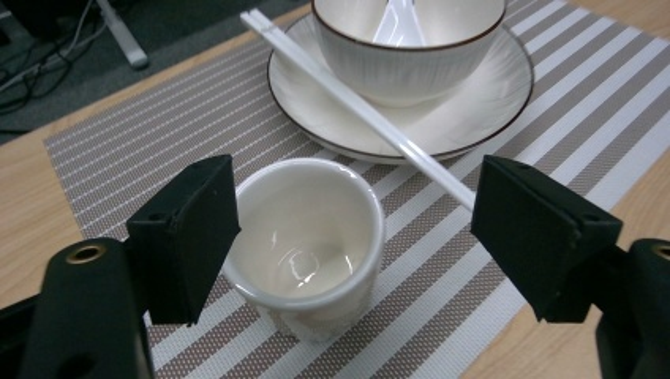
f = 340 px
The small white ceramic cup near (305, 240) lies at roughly 20 cm from the camera.
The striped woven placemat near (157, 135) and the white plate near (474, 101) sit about 24 cm from each other.
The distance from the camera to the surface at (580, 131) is 24 cm.
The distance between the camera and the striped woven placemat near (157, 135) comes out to 26 cm.
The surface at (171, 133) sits 26 cm from the camera.
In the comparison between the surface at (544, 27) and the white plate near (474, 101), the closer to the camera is the white plate near (474, 101).
